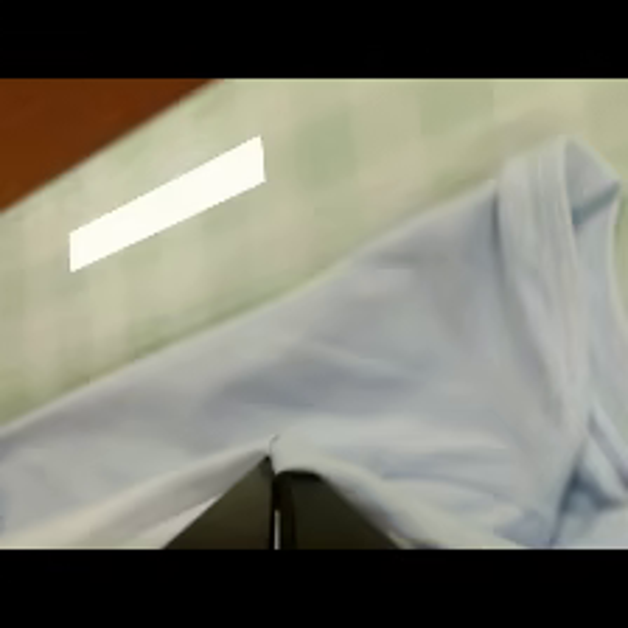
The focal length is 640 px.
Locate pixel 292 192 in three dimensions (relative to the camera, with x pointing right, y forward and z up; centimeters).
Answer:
(1.2, 38.4, 9.5)

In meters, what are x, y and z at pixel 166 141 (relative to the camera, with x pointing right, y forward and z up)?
(-0.076, 0.459, 0.149)

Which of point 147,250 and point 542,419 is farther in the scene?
point 147,250

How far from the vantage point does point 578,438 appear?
27.3 cm

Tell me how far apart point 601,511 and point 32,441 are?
1.253 feet

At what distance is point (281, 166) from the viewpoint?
392 millimetres

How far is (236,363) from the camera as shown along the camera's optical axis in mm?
375

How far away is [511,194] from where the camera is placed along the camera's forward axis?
0.302 m

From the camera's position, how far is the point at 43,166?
1.728 feet

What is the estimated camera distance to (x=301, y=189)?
1.249ft

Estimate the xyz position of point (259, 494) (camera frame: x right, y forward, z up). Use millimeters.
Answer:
(-3, 162, -37)

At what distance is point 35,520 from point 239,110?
12.73 inches

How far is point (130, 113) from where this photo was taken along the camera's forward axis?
1.565 feet

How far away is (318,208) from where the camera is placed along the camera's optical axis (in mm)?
371

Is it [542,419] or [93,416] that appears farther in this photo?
[93,416]

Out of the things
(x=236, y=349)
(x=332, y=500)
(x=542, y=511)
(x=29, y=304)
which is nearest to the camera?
(x=332, y=500)

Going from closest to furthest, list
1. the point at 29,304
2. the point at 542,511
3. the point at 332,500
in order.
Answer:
the point at 332,500 → the point at 542,511 → the point at 29,304

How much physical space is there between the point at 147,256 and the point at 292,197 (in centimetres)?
12.3

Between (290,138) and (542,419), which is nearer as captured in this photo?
(542,419)

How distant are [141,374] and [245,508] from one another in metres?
0.281

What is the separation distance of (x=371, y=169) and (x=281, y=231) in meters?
0.064

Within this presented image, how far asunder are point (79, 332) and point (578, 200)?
0.346m

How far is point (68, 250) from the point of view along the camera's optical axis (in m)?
0.505
